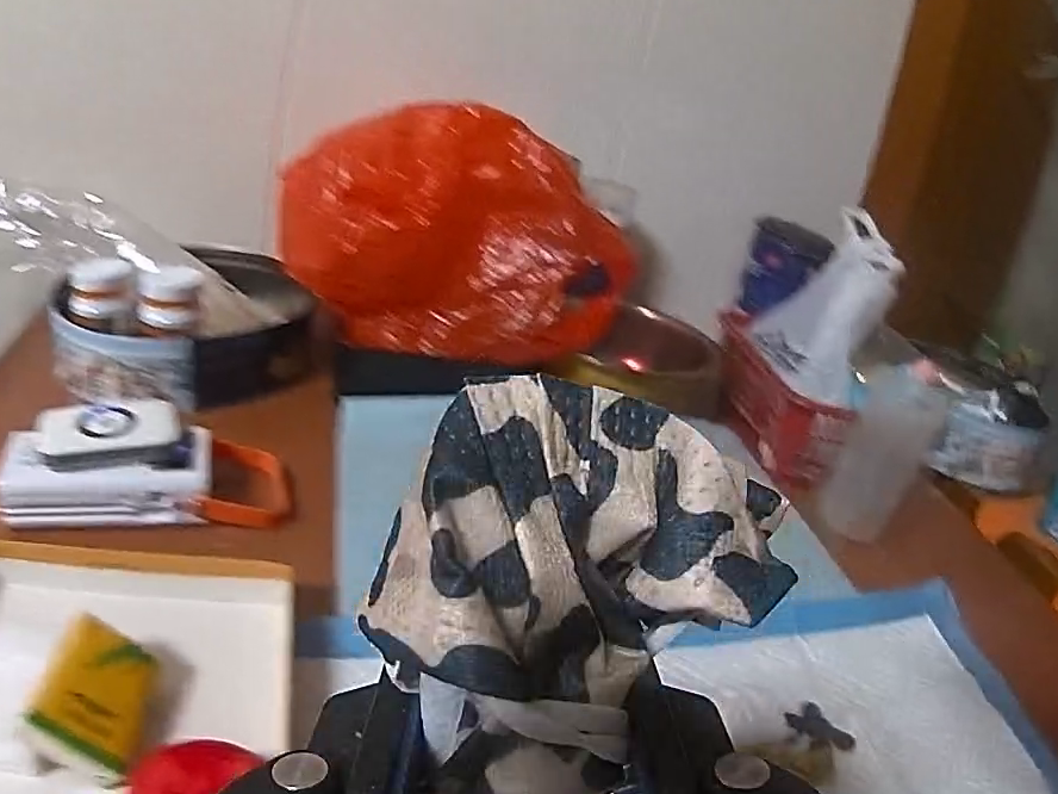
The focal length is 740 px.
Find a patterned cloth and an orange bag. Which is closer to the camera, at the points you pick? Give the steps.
Patterned cloth: at (584, 539), depth ≈ 9.3 cm
Orange bag: at (450, 230), depth ≈ 59.5 cm
Depths: 9.3 < 59.5
Closer to the camera: patterned cloth
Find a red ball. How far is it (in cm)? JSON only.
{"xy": [190, 771], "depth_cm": 25.9}
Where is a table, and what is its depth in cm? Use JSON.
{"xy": [309, 420], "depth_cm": 60.1}
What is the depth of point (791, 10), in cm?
76.0
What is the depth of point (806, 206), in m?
0.920
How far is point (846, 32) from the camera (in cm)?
78.8
